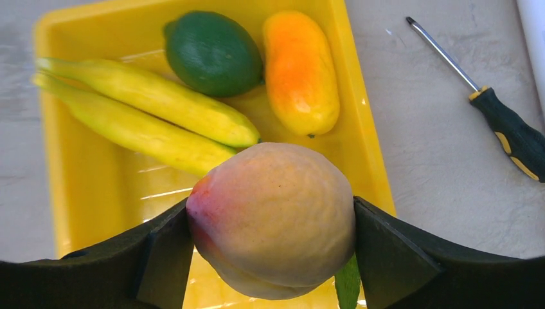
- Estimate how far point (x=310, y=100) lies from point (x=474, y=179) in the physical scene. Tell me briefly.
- Somewhere around 18.0 centimetres.
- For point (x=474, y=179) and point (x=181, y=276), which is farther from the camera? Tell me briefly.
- Looks like point (x=474, y=179).
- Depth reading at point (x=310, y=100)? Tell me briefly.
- Close to 21.8 centimetres.
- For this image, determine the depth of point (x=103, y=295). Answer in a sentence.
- It's roughly 6.8 centimetres from the lens.
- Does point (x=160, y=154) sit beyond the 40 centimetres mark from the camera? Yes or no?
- no
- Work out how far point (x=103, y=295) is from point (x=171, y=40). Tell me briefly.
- Around 20.5 centimetres, point to point.
